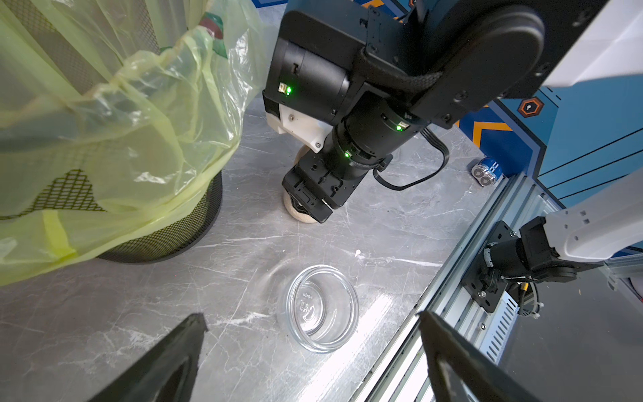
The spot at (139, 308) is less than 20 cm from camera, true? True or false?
false

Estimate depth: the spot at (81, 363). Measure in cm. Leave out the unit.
24.4

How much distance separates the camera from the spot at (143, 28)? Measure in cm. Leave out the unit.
21.9

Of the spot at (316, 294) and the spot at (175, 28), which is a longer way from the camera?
spot at (316, 294)

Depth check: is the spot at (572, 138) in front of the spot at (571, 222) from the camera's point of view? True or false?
false

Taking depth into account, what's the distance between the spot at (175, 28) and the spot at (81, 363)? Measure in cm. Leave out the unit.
34.2

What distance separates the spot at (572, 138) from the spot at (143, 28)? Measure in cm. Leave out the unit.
82.2

